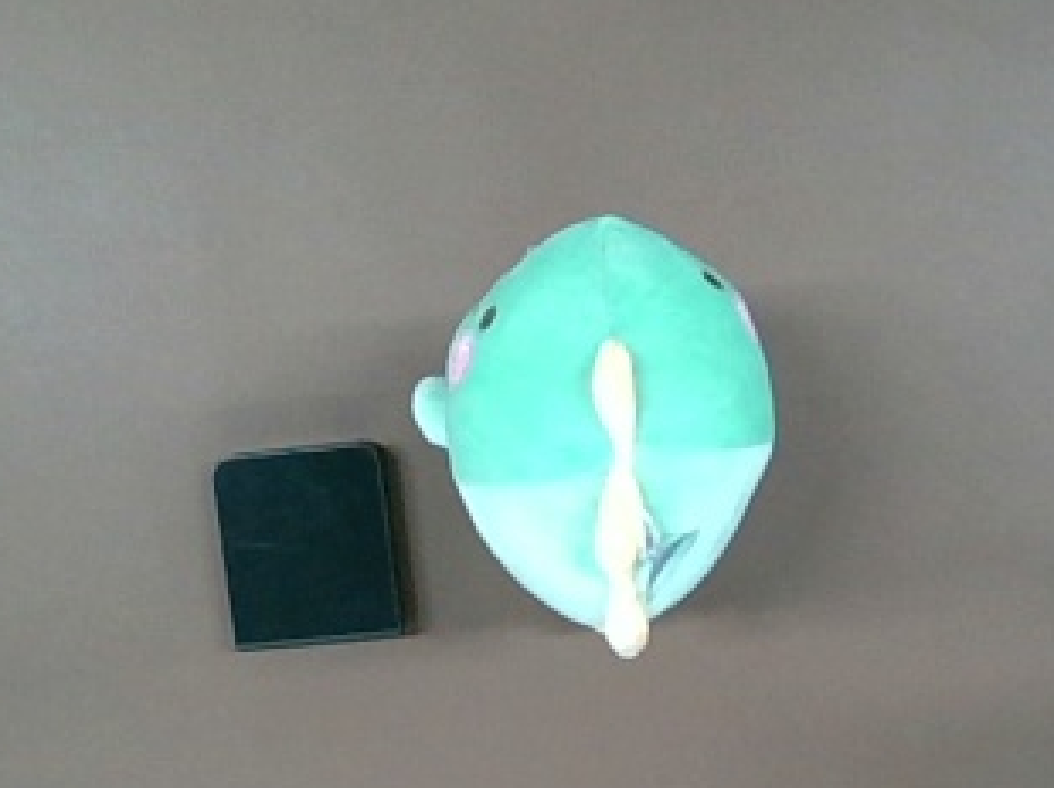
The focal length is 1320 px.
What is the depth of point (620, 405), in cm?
37.4
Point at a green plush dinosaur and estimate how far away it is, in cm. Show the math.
Position in the image: (596, 412)
Edge pixels: (494, 551), (725, 283)
Apparent size = √((725 − 494)² + (551 − 283)²) = 354 px
True size ≈ 10.8 cm
Distance from the camera = focal length × true size ÷ apparent size = 1320 × 10.8 ÷ 354 = 40.3 cm
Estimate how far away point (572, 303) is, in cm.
38.4
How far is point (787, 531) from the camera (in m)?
0.56
